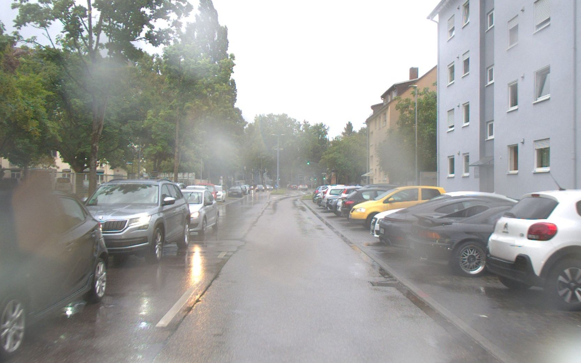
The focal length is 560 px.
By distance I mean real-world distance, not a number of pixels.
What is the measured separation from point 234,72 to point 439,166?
48.6 feet

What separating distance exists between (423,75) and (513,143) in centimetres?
3065

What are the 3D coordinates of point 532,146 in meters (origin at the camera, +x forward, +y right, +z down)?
(23.66, 10.18, -1.43)

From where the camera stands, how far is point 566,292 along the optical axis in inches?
277

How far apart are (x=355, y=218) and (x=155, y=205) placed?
35.0 feet

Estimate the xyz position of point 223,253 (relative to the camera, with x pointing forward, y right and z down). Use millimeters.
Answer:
(12786, -1513, 1545)

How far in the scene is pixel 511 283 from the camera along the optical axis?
8457mm

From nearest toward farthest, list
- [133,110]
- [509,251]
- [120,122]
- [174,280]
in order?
1. [509,251]
2. [174,280]
3. [133,110]
4. [120,122]

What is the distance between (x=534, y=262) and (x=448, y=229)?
2783mm

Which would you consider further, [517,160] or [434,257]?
[517,160]

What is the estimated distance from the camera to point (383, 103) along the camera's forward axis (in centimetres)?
6393

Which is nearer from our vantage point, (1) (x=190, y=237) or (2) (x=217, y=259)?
(2) (x=217, y=259)

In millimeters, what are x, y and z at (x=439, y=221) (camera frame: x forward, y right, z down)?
(9907, 2617, 666)

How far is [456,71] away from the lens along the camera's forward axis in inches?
1341

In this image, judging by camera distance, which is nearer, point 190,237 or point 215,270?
point 215,270

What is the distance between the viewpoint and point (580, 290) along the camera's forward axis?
7.00 m

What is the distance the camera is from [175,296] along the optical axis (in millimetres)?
7773

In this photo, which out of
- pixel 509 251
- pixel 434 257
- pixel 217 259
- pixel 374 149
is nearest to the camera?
pixel 509 251

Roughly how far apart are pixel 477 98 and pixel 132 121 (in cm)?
1988

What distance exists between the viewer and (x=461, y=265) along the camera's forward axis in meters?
9.82

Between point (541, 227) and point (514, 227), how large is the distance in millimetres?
521

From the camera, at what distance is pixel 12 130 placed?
21804mm

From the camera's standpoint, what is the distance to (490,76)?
97.4 feet
